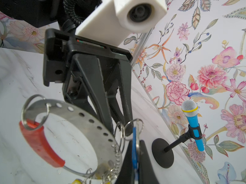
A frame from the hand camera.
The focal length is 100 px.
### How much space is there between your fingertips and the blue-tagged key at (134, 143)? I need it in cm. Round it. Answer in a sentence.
The blue-tagged key at (134, 143) sits 2 cm from the gripper's fingertips.

